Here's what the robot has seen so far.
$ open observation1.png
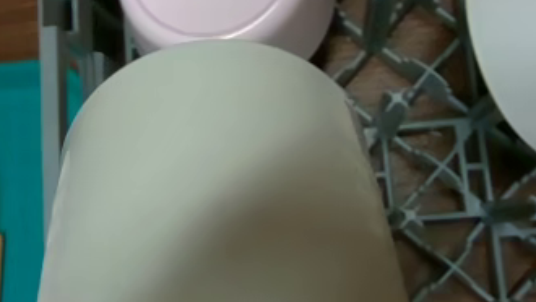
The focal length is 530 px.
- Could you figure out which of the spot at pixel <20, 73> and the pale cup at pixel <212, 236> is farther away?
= spot at pixel <20, 73>
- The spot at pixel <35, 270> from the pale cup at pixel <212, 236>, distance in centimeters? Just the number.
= 31.2
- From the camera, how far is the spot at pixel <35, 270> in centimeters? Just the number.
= 33.7
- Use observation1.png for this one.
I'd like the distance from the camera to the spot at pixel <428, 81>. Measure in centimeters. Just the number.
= 29.7
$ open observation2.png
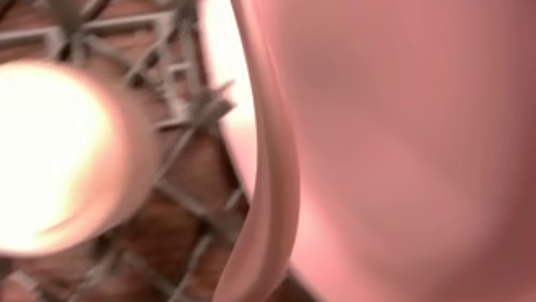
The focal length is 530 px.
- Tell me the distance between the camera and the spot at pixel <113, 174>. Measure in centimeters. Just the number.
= 15.4
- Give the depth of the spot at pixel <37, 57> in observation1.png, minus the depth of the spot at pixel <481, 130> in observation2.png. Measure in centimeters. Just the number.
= 21.0
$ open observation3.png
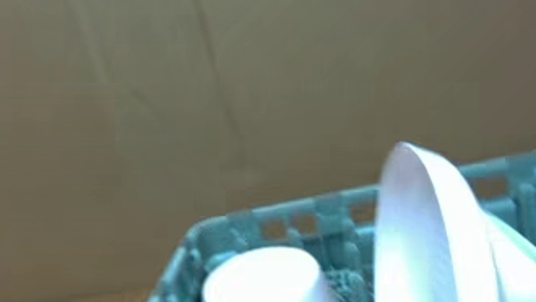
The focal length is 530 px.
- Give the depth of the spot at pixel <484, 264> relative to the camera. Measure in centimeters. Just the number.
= 21.1
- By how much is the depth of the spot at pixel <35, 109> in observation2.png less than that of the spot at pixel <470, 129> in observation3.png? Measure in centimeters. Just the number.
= 43.7
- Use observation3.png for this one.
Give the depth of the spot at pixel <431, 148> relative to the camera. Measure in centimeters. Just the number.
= 59.3
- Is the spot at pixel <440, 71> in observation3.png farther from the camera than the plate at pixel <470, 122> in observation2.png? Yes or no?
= Yes
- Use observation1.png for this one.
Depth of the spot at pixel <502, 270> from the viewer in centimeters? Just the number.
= 29.1
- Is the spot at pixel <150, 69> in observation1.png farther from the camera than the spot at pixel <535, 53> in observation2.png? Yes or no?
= No
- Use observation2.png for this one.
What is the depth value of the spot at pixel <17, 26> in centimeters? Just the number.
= 25.2
